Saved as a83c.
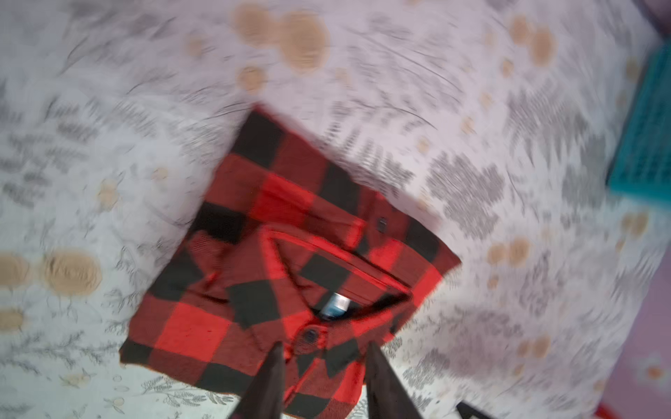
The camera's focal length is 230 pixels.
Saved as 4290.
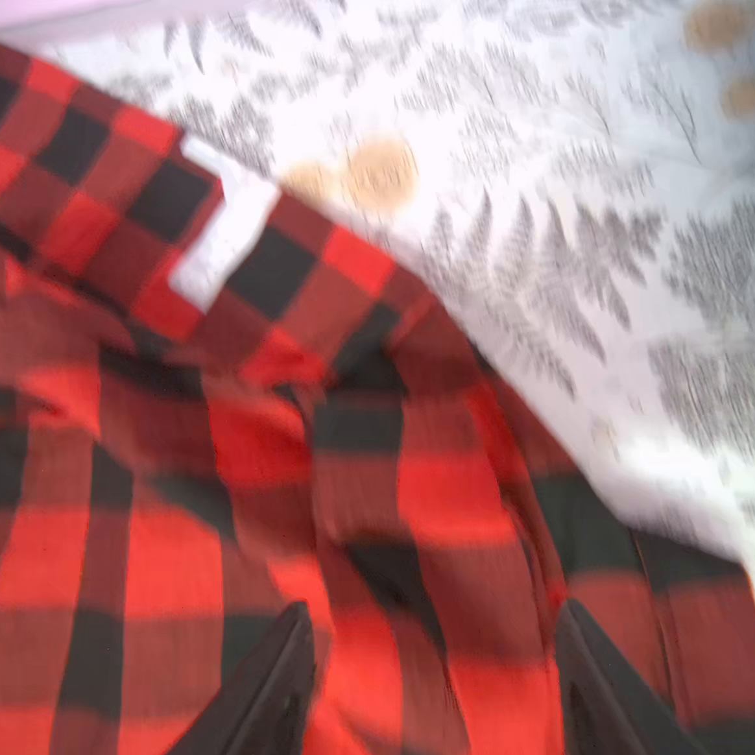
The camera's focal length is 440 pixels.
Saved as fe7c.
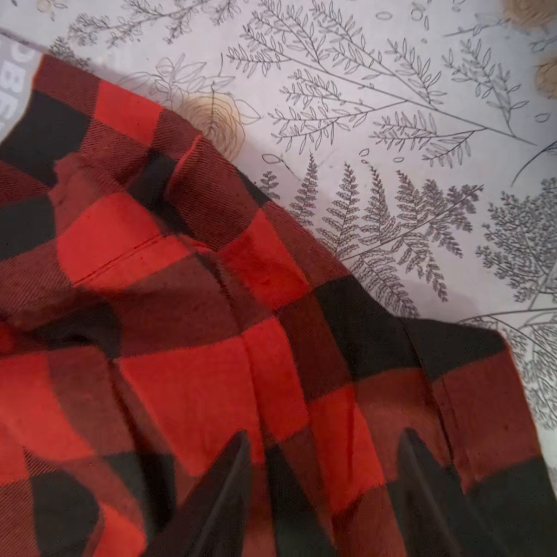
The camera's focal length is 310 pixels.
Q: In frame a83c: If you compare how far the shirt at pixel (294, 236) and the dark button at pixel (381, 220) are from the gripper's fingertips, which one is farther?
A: the dark button
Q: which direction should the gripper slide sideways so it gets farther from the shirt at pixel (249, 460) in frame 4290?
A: right
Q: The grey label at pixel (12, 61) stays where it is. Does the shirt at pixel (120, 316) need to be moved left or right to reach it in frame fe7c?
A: left
